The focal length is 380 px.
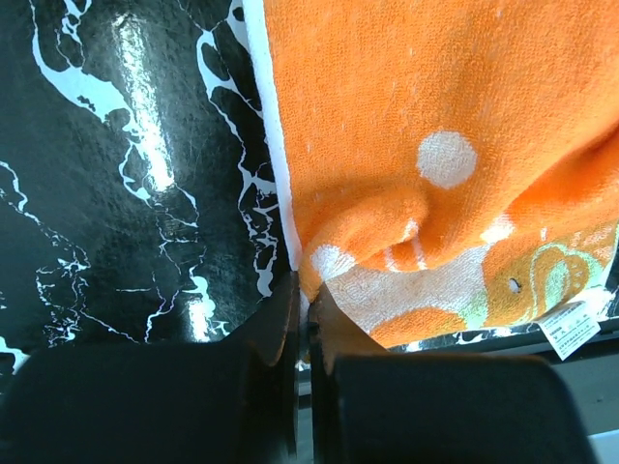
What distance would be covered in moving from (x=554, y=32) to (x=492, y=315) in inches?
5.26

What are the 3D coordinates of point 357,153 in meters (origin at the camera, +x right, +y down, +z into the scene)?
(0.019, -0.034, 0.155)

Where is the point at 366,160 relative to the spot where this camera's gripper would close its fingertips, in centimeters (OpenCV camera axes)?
(2.5, -5.0, 0.8)

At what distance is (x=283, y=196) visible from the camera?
0.517 feet

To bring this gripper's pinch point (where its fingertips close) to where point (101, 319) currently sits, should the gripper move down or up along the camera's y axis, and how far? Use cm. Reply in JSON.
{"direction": "down", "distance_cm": 2.4}

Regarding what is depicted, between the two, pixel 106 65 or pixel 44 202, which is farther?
pixel 44 202

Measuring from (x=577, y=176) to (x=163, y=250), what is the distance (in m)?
0.192

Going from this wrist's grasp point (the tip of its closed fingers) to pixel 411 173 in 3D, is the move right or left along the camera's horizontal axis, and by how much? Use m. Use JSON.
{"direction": "right", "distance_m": 0.045}

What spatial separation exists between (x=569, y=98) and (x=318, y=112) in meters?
0.093

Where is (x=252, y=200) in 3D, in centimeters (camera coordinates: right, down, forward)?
(-2.7, -1.6, 17.4)

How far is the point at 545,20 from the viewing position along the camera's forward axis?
13.2cm

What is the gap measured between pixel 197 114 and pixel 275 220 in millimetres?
59

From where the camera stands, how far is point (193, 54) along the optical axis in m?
0.139

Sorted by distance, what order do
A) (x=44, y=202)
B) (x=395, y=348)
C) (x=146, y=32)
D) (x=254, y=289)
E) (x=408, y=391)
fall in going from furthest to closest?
(x=395, y=348), (x=254, y=289), (x=44, y=202), (x=146, y=32), (x=408, y=391)

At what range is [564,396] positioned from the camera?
0.032 m

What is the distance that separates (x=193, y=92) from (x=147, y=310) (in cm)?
11.4

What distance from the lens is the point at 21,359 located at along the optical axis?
0.647 ft

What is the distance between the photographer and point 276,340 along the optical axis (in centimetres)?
8.1

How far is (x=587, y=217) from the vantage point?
0.599ft

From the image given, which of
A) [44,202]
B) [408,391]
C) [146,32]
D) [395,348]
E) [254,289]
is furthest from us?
[395,348]

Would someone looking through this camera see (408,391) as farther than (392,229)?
No

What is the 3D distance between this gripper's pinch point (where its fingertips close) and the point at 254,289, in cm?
6.0

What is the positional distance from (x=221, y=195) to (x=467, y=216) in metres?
0.108

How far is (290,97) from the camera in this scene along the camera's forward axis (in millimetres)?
142

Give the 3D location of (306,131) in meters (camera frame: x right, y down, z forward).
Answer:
(-0.002, -0.041, 0.148)

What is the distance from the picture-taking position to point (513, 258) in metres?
0.197

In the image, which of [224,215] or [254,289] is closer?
[224,215]
